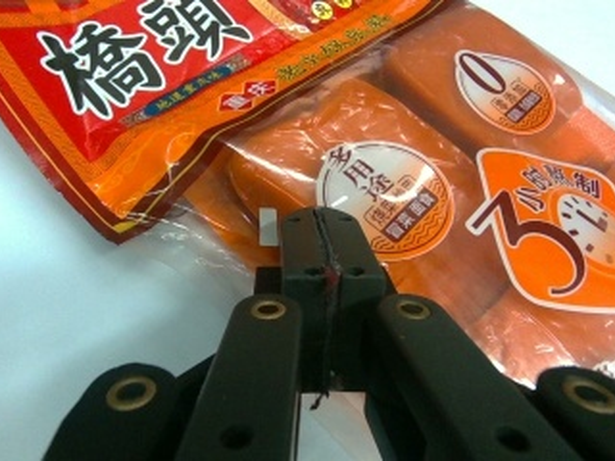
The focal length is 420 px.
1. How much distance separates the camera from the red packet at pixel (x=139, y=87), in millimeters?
108 millimeters
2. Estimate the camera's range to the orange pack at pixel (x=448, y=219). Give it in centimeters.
10.2 centimeters
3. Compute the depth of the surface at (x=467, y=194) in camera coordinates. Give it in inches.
4.2 inches
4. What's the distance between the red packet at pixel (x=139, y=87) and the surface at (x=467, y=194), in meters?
0.090 meters
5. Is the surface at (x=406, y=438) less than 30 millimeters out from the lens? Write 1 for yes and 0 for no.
0
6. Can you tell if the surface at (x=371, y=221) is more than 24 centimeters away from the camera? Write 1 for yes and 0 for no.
0
